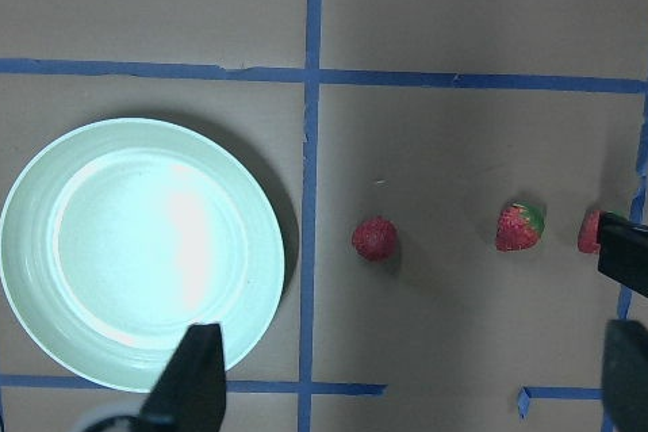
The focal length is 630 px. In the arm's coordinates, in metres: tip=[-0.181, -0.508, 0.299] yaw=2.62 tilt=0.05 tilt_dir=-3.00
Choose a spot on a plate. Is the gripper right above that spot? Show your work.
Plate: at (137, 232)
Spot straight below the gripper: (377, 166)
Error right in the picture: about -0.172 m
Error up in the picture: about -0.044 m
Picture right, in the arm's axes = (cos(yaw), sin(yaw)) = (cos(2.62), sin(2.62)) = (-0.867, 0.498)
Picture up, in the arm's axes = (-sin(yaw), cos(yaw)) = (-0.498, -0.867)
Move = error right * picture right + error up * picture up = -0.172 * (-0.867, 0.498) + (-0.044) * (-0.498, -0.867) = (0.171, -0.048) m
Target = tip + move = (-0.181, -0.508) + (0.171, -0.048) = (-0.010, -0.556) m
Length of the move = sqrt(0.171^2 + (-0.048)^2) = 0.178 m
Lined up (within 0.02 m)? 0.178 >= 0.02, so no
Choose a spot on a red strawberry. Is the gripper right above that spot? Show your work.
Red strawberry: at (520, 222)
Spot straight below the gripper: (377, 166)
Error right in the picture: about 0.095 m
Error up in the picture: about -0.037 m
Picture right, in the arm's axes = (cos(yaw), sin(yaw)) = (cos(2.62), sin(2.62)) = (-0.867, 0.498)
Picture up, in the arm's axes = (-sin(yaw), cos(yaw)) = (-0.498, -0.867)
Move = error right * picture right + error up * picture up = 0.095 * (-0.867, 0.498) + (-0.037) * (-0.498, -0.867) = (-0.064, 0.079) m
Target = tip + move = (-0.181, -0.508) + (-0.064, 0.079) = (-0.245, -0.429) m
Length of the move = sqrt((-0.064)^2 + 0.079^2) = 0.102 m
Lined up (within 0.02 m)? 0.102 >= 0.02, so no
